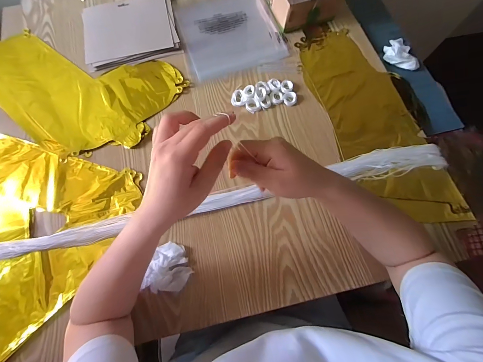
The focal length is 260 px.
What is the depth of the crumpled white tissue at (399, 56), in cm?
54.5
